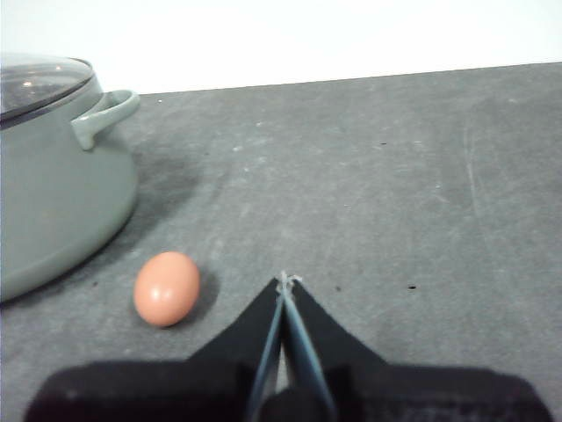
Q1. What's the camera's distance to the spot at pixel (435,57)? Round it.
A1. Roughly 27 inches from the viewpoint.

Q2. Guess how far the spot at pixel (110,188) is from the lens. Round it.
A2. The spot at pixel (110,188) sits about 13 inches away.

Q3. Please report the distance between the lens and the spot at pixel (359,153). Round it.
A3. Roughly 18 inches.

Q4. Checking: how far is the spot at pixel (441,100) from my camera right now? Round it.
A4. About 23 inches from the camera.

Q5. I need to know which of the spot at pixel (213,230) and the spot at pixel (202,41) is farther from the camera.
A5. I think the spot at pixel (202,41).

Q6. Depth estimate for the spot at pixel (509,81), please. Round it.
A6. I'd estimate 24 inches.

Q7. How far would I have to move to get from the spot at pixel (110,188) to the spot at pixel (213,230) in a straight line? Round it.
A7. Around 4 inches.

